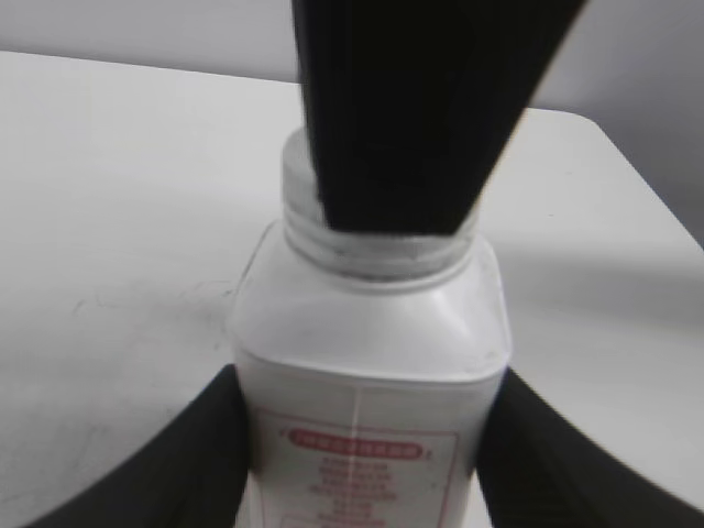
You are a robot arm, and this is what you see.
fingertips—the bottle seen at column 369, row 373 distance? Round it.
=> 1 in
